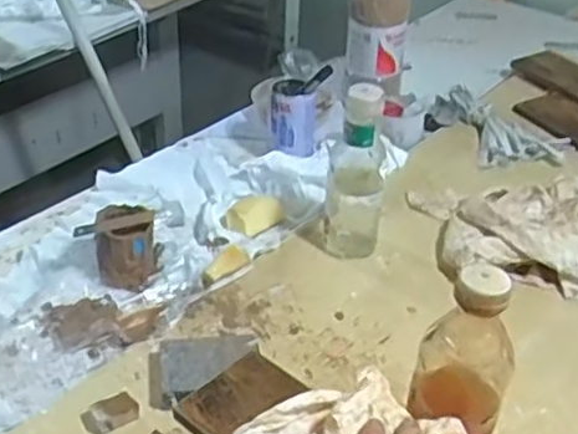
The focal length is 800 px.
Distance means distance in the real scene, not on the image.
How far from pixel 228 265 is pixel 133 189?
216 millimetres

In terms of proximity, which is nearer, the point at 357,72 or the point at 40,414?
the point at 40,414

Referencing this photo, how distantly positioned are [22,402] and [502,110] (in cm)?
83.4

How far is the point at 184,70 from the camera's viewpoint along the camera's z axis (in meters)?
2.18

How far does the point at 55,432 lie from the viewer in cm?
71.0

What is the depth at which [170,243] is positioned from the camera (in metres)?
0.93

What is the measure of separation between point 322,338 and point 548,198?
36.5 cm

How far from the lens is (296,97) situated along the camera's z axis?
1.06 meters

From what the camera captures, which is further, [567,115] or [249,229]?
[567,115]

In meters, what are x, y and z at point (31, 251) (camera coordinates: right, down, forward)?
(-0.306, 0.041, 0.929)

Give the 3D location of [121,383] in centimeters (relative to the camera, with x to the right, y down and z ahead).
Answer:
(-16.1, 16.0, 75.3)

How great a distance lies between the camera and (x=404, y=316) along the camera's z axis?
0.85 meters

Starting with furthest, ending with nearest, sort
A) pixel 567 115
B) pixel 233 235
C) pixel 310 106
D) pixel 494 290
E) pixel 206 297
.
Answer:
pixel 567 115
pixel 310 106
pixel 233 235
pixel 206 297
pixel 494 290

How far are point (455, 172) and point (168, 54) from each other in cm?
128.8

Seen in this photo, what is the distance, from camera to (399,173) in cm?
106.5

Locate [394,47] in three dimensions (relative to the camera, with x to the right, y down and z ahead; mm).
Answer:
(154, -248, 1186)

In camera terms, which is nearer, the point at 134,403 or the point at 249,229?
the point at 134,403

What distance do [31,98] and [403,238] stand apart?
117.9 centimetres

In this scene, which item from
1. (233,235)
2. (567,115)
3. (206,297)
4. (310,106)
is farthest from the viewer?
(567,115)

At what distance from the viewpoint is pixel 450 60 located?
1447 mm

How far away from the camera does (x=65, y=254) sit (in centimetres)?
92.4

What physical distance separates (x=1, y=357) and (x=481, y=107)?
0.76 metres

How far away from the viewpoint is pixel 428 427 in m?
0.57
